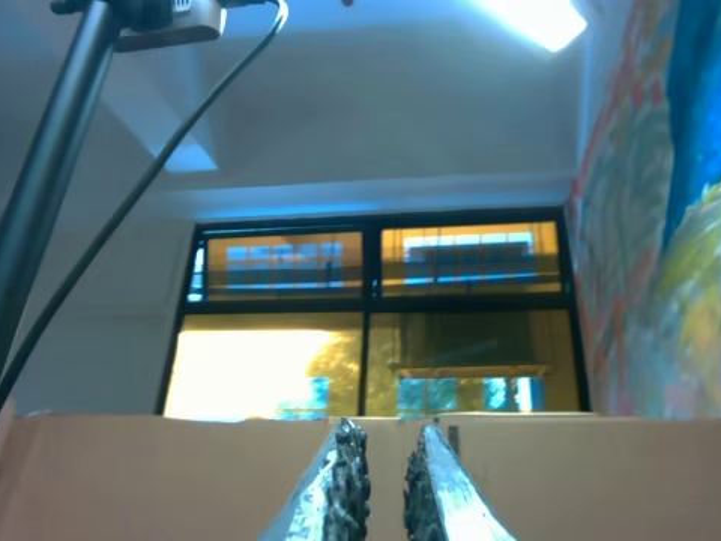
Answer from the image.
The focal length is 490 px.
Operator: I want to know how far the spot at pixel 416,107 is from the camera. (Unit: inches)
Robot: 101.2
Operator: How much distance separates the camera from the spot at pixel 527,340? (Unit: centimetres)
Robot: 266.3
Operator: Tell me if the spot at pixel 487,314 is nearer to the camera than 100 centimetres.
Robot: no
